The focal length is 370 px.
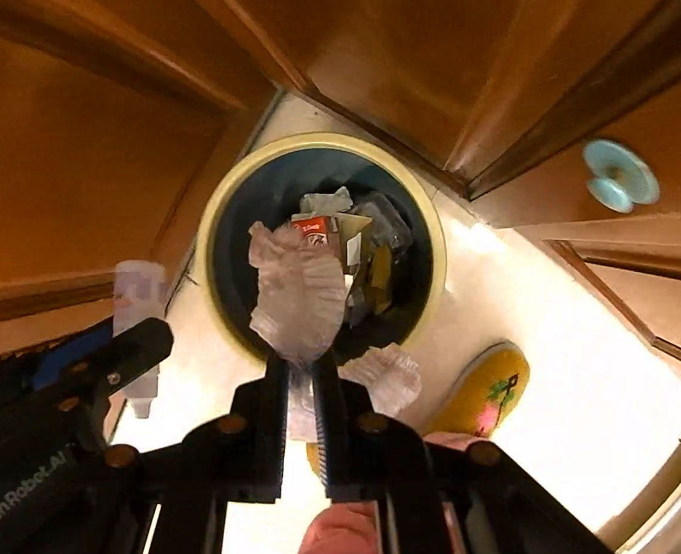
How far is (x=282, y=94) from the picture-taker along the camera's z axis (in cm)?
50.5

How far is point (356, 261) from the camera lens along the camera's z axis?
17.76 inches

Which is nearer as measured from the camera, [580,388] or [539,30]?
[539,30]

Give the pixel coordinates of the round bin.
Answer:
(434, 230)

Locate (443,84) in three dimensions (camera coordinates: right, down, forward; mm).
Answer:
(66, -116, 196)

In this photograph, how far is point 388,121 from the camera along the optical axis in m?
0.380

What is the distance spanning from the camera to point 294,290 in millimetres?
115

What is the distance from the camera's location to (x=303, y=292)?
11.5 centimetres

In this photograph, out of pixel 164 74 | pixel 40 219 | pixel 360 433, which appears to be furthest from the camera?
pixel 164 74

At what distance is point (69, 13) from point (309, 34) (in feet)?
0.666

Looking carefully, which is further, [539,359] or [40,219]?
[539,359]

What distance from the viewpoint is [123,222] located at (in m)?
0.419

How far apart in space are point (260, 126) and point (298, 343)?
19.80 inches

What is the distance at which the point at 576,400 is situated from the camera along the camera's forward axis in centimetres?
50.7

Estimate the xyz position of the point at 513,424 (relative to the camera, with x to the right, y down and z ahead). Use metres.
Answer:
(0.295, 0.246, 0.529)

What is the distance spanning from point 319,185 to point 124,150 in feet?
0.811

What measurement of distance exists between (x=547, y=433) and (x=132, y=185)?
29.51 inches

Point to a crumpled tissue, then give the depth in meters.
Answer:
[297, 294], 0.115 meters

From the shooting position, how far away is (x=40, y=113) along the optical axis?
20.9 centimetres
